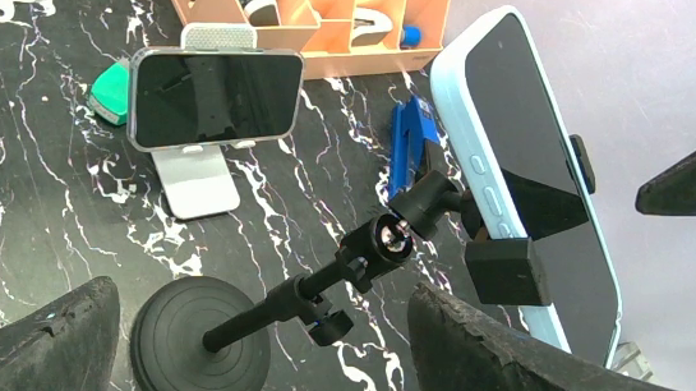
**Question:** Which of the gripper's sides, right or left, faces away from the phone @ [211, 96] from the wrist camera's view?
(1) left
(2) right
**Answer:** 2

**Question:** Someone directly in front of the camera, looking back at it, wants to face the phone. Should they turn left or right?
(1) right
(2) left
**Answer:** 1

